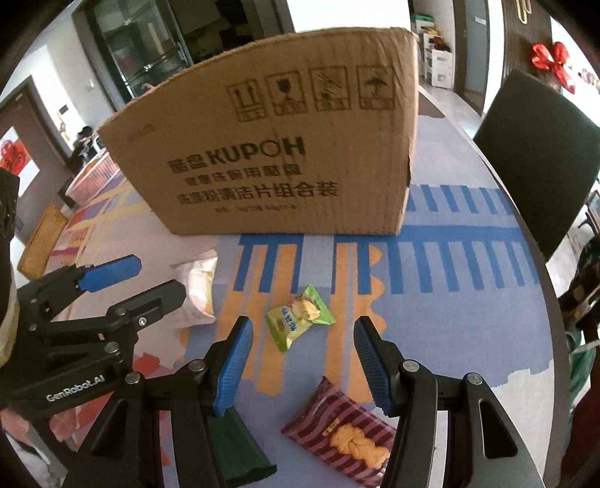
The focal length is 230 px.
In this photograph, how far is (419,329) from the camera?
13.6 cm

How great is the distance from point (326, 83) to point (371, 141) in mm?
39

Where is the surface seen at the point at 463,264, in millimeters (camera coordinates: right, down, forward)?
(127, 5, 151)

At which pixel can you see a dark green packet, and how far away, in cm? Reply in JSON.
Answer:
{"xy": [240, 450], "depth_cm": 10.4}

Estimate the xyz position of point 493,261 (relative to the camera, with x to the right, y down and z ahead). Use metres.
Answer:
(0.159, 0.002, 0.145)

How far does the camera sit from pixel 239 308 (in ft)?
0.56

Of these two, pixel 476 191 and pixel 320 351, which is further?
pixel 476 191

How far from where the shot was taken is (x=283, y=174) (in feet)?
0.45

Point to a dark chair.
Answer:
(536, 157)

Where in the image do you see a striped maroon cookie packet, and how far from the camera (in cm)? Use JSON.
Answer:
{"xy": [337, 439], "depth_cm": 10.2}

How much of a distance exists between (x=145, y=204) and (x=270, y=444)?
360 mm

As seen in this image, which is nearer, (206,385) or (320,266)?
(206,385)

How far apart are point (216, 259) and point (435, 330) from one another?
17.6cm

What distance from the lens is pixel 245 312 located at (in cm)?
16.9

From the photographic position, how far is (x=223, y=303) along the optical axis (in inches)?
6.98

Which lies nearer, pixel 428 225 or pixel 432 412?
pixel 432 412

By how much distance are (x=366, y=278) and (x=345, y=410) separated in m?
0.09

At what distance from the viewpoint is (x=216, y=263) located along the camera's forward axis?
7.20 inches

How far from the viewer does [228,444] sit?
0.11 meters

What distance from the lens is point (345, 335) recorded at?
0.15 meters

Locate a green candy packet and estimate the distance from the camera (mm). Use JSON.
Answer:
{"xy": [298, 315], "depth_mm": 144}
